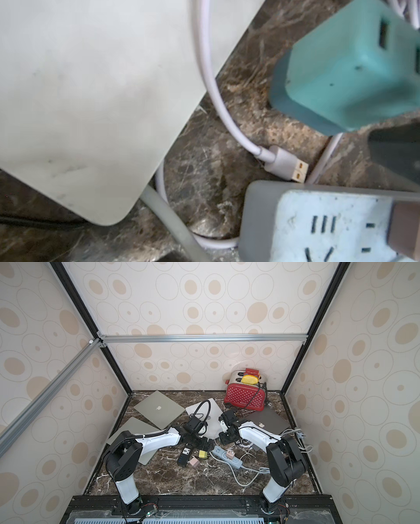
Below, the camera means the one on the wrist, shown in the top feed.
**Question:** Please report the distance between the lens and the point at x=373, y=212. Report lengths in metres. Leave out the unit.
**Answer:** 0.140

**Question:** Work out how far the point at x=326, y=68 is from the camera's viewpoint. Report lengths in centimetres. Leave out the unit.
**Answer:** 9.8

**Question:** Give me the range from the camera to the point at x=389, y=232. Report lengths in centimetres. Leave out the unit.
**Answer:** 14.7

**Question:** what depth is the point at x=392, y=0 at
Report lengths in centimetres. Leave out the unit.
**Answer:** 16.7

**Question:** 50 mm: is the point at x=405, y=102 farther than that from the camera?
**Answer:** yes

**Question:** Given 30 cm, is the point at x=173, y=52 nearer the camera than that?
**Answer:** yes

